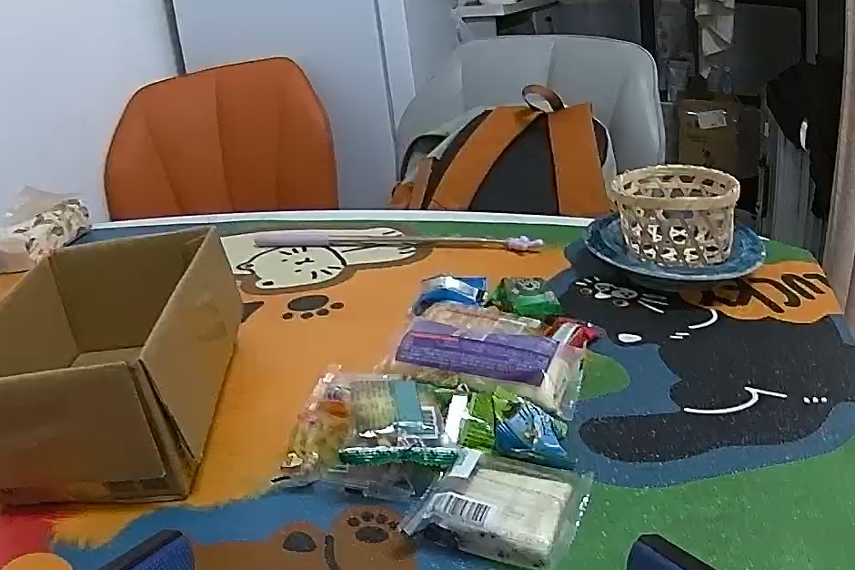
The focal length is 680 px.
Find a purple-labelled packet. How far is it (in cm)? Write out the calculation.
Position in the image: (482, 351)
Edges: (401, 340), (550, 362)
Size in the image = sqrt((550 - 401)^2 + (362 - 340)^2) = 151 px
Physical size: about 10.2 cm
Distance = focal length * physical size / size in the image = 680 * 10.2 / 151 = 45.9 cm
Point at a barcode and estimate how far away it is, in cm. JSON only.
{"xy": [459, 508], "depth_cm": 32.3}
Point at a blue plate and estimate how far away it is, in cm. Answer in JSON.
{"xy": [750, 255], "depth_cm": 52.5}
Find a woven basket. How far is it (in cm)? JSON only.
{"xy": [674, 213], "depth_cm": 50.4}
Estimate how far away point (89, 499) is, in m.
0.390
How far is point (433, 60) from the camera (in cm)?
139.5
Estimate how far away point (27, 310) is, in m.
0.480
